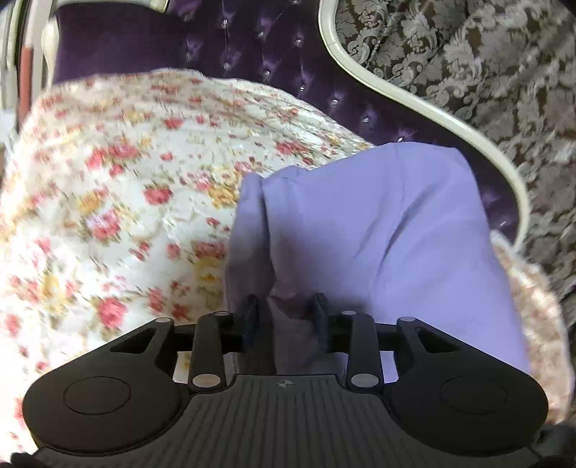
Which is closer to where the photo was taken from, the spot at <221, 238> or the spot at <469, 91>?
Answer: The spot at <221, 238>.
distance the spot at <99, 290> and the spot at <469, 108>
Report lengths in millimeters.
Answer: 801 mm.
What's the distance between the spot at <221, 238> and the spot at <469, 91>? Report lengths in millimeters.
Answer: 669 mm.
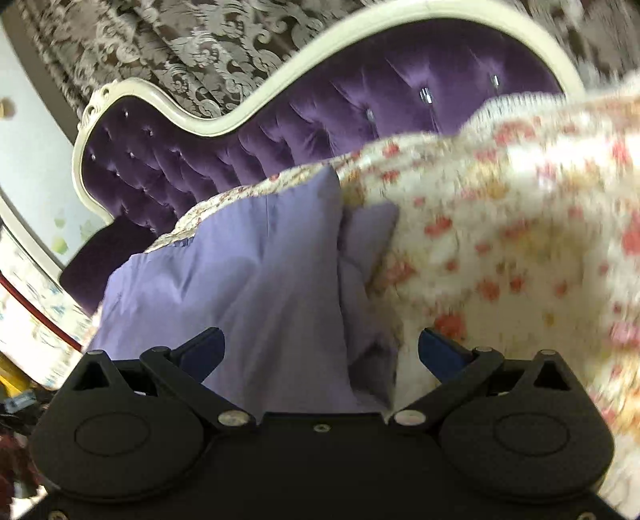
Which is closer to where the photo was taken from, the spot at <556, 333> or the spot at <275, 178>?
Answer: The spot at <556, 333>.
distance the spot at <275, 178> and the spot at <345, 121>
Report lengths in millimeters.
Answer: 173 mm.
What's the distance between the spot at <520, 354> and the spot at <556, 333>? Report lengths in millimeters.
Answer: 23 mm.
